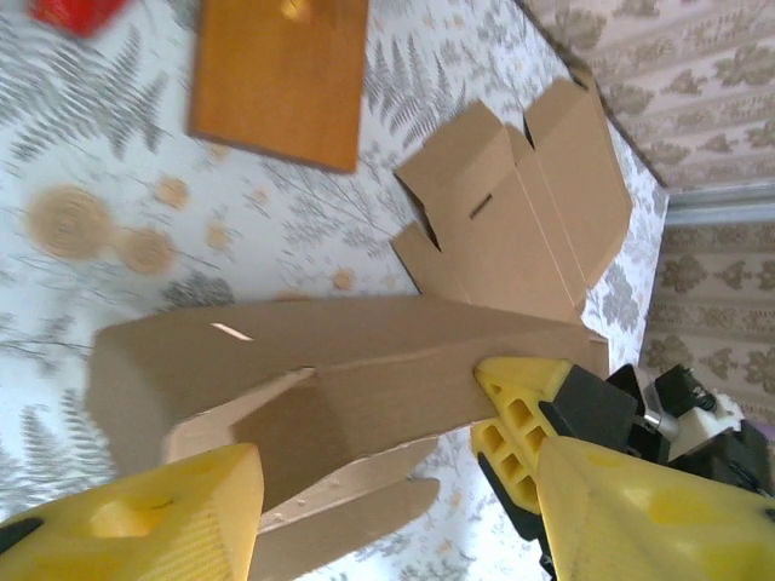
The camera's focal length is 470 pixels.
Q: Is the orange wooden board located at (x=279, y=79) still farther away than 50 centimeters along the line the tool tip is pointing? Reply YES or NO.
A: NO
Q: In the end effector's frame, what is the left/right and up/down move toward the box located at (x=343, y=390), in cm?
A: 1.9 centimeters to the left, 3.1 centimeters down
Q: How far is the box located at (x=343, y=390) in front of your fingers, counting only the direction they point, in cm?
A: approx. 6.3 centimeters
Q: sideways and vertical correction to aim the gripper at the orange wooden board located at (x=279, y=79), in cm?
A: 7.8 centimeters to the left, 6.2 centimeters up
